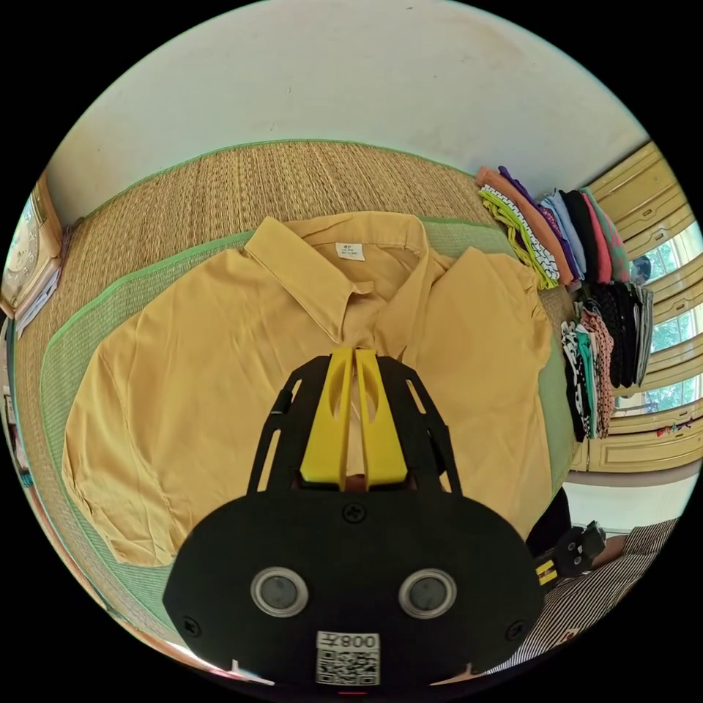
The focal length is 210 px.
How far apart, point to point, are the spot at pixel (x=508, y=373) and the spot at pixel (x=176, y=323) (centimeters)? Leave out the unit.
45.8
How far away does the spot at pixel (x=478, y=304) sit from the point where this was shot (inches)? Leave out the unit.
11.2
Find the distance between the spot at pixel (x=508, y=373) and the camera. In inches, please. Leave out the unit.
11.2
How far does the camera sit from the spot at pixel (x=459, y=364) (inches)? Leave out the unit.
10.1
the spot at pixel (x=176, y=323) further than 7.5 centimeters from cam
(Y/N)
Y.
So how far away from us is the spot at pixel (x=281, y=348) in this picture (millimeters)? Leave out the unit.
196
